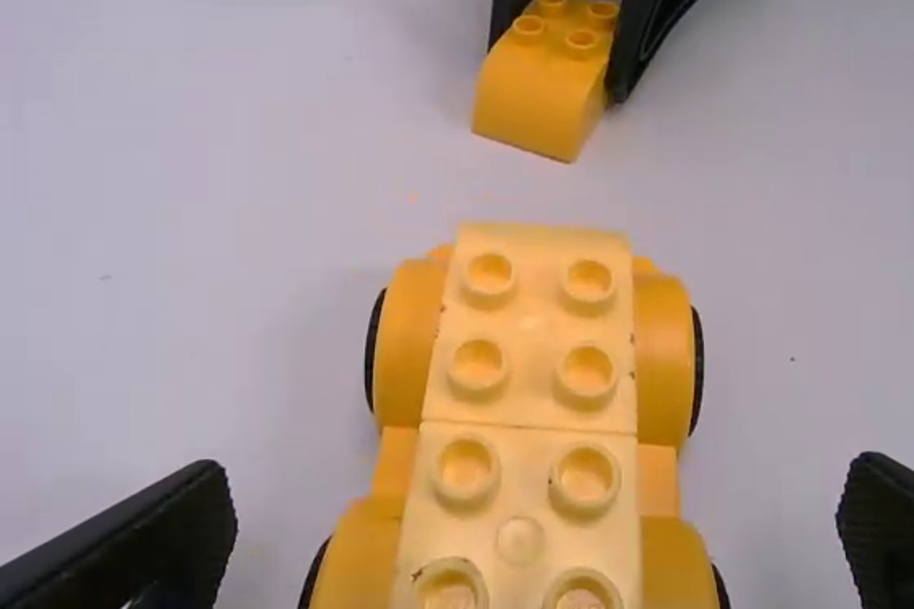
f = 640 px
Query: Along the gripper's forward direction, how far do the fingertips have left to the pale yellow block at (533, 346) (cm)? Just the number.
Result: 1.4
